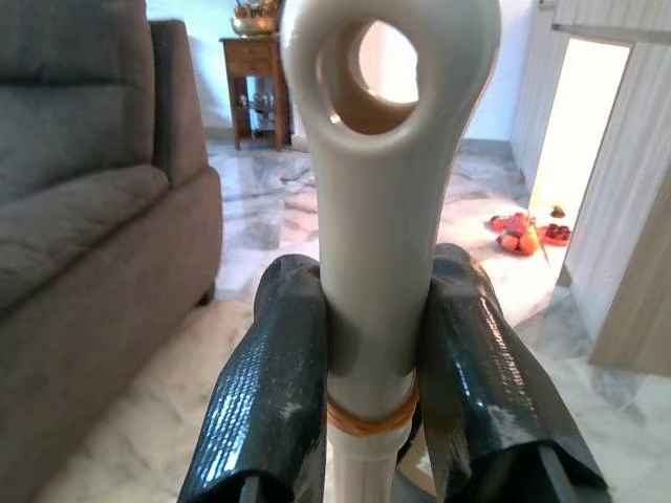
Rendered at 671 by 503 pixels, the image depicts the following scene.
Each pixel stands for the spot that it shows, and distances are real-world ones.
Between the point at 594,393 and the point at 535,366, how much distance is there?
1230mm

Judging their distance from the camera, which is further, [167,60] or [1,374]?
[167,60]

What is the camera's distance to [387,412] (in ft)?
0.313

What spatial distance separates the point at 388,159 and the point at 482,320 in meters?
0.030

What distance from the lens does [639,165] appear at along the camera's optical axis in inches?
40.06

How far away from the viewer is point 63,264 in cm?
82.0

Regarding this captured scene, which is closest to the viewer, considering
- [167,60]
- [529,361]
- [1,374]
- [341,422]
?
[529,361]

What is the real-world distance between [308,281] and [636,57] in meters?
1.379

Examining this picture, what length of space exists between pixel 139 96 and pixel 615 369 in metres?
1.360

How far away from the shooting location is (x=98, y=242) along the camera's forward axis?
2.781 feet

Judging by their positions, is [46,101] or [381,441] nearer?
[381,441]

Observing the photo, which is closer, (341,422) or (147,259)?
(341,422)

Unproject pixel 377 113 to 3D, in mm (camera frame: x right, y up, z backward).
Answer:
(6, 23, -73)

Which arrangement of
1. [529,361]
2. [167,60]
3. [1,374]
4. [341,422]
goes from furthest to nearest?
1. [167,60]
2. [1,374]
3. [341,422]
4. [529,361]

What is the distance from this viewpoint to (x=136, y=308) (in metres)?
0.935

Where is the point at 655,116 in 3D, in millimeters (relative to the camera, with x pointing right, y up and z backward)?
(710, 302, -966)

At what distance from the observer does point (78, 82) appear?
89.2 cm

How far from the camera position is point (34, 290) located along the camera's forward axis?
80.7 centimetres

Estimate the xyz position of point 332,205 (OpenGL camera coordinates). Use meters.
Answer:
(-0.001, 0.007, -0.068)

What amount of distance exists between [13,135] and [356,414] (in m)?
1.130

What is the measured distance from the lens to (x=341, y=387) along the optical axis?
92mm

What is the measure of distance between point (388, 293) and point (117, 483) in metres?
1.048

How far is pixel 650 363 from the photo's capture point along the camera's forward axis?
1.108 meters
